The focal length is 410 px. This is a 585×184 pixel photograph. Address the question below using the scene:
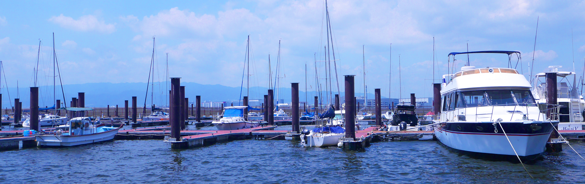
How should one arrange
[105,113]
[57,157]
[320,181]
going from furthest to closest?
1. [105,113]
2. [57,157]
3. [320,181]

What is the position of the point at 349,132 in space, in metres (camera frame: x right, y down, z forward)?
(2.98, 2.12, 21.36)

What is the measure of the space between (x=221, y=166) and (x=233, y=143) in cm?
856

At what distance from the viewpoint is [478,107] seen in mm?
16891

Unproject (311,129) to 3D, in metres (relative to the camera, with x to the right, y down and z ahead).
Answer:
(1.25, 2.43, 26.14)

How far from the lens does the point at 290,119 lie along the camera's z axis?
54969 mm

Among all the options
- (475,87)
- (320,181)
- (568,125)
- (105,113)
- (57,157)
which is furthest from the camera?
(105,113)

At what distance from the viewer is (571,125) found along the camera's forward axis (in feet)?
80.6

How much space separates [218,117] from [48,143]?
14.6 m

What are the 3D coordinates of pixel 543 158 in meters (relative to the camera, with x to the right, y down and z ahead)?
(10.47, 2.77, 16.94)

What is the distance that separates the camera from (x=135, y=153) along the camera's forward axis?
21.7 m

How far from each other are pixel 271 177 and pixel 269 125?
2248 centimetres

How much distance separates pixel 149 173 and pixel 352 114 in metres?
10.4

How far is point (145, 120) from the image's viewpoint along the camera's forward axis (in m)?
51.7

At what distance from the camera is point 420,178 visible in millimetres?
14656

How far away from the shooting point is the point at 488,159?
54.4ft

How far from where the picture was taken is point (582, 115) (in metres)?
26.1

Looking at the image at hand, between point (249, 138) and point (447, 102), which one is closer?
point (447, 102)

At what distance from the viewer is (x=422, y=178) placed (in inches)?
572

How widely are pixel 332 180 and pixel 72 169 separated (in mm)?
10959

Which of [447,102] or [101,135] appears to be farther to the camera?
[101,135]

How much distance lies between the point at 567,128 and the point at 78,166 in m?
27.1

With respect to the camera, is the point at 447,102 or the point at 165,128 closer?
the point at 447,102
